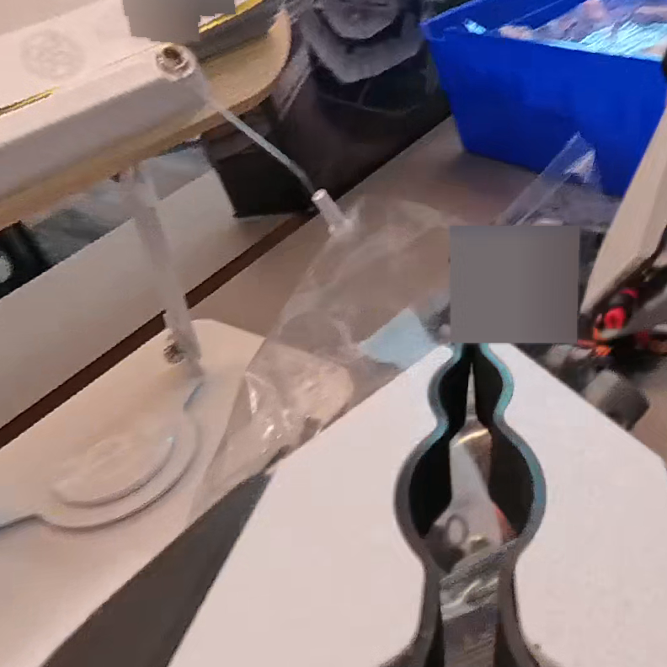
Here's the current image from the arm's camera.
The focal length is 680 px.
Between the blue bin at [541, 78] and the surface at [168, 186], the object deeper in the scene is the surface at [168, 186].
A straight line from the blue bin at [541, 78] to the white stand at [16, 568] would be forty-two centimetres long.
The white stand at [16, 568] has a depth from the camera of thirty-five centimetres.
The surface at [244, 226] and the surface at [398, 220] differ in depth, and the closer of them is the surface at [398, 220].
Relative to the camera, the surface at [227, 201] sits at a depth of sixty-four centimetres.
Straight-line distance, the surface at [626, 461] to the surface at [475, 82]: forty-nine centimetres.
Seen from the camera, the surface at [475, 82] lies at a depth of fifty-two centimetres.
